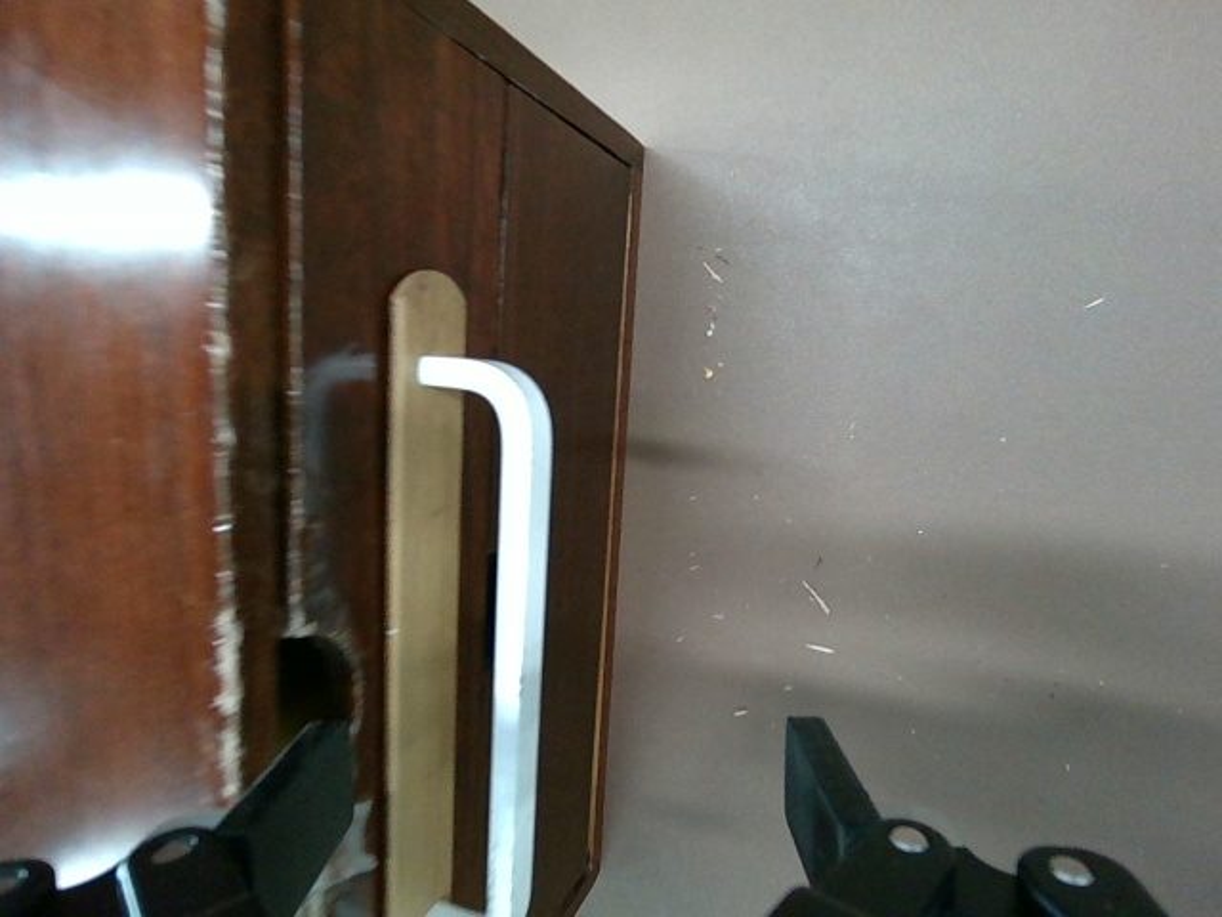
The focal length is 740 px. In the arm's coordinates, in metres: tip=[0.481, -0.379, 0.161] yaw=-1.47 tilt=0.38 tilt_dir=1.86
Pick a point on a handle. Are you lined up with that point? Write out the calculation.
Handle: pixel (516, 612)
Spot straight below the gripper: (738, 549)
Gap right in the image ≈ -0.018 m
Gap up in the image ≈ 0.026 m (as if seen from straight overhead; perspective puts the point's pixel below the landing spot)
Image right, in the arm's axes = (cos(yaw), sin(yaw)) = (cos(-1.47), sin(-1.47)) = (0.101, -0.995)
Image up, in the arm's axes = (-sin(yaw), cos(yaw)) = (0.995, 0.101)
Move = gap right * image right + gap up * image up = -0.018 * (0.101, -0.995) + 0.026 * (0.995, 0.101) = (0.024, 0.021) m
New position = tip + move = (0.481, -0.379) + (0.024, 0.021) = (0.505, -0.358) m
Length of the move = sqrt(0.024^2 + 0.021^2) = 0.032 m
Lined up (within 0.02 m)? 0.032 >= 0.02, so no
